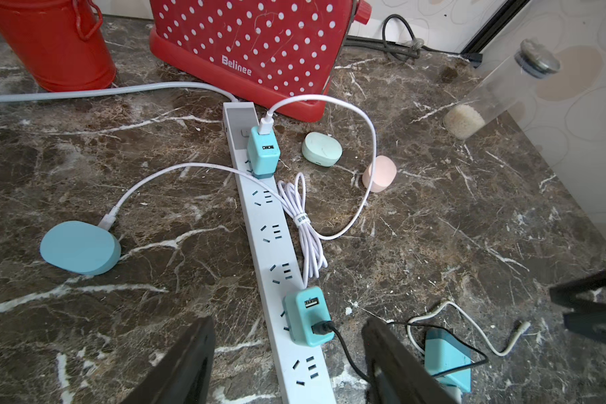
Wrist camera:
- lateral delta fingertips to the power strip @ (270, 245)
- Left: 0.017 metres
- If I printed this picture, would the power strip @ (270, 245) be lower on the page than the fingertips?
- No
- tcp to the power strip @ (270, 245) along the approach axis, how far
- 0.138 metres
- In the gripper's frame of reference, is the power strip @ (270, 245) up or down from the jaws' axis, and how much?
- Down: 0.063 metres
